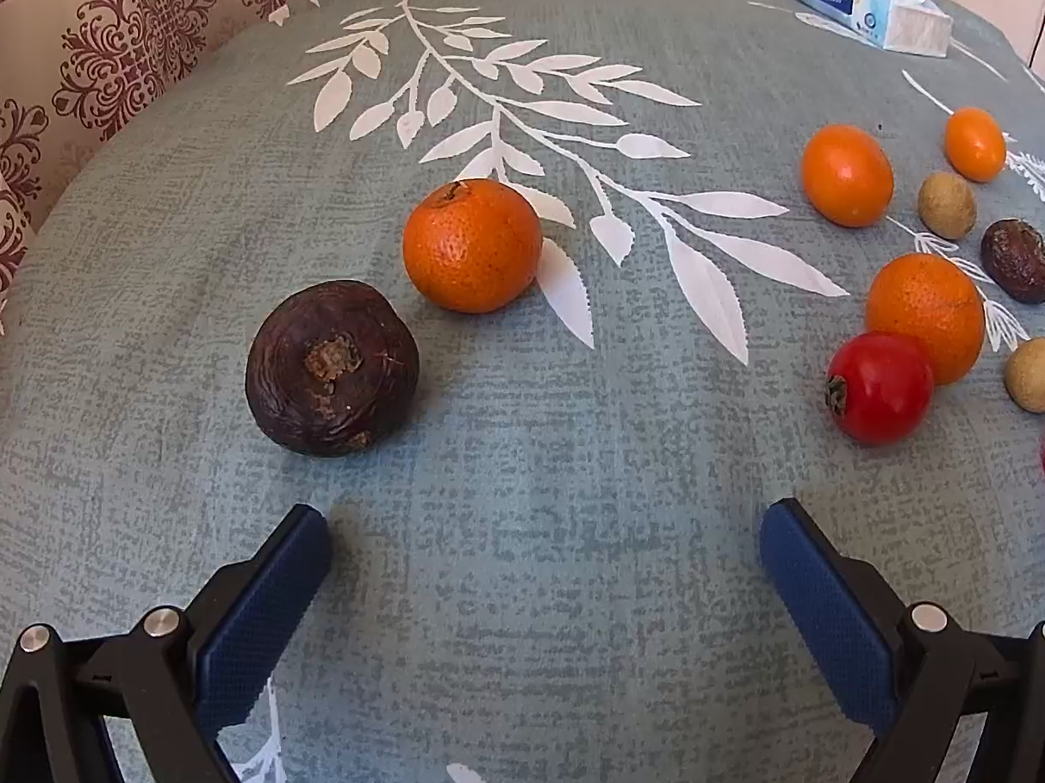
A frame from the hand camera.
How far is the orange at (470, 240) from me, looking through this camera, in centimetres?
12.9 cm.
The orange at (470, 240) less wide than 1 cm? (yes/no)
No.
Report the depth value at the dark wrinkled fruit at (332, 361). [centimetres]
11.0 cm.
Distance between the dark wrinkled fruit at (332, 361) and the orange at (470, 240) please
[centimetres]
4.5 cm.
